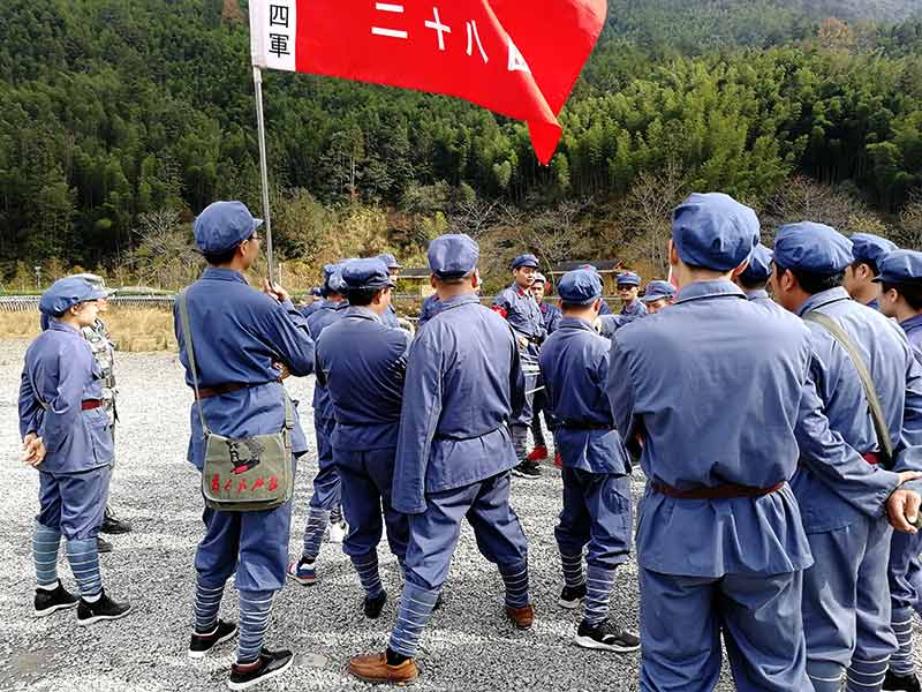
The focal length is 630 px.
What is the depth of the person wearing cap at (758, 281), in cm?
315.6
